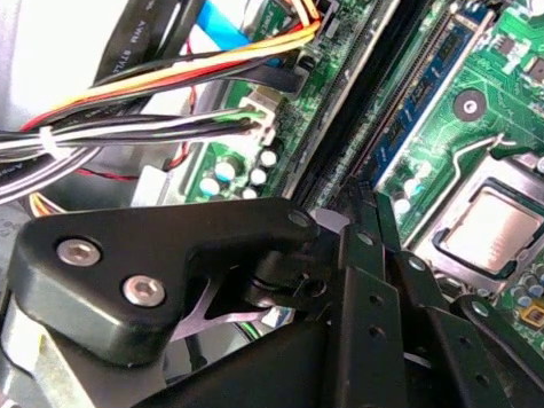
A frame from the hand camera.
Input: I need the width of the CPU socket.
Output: About 56 mm
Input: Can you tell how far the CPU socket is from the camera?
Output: About 188 mm
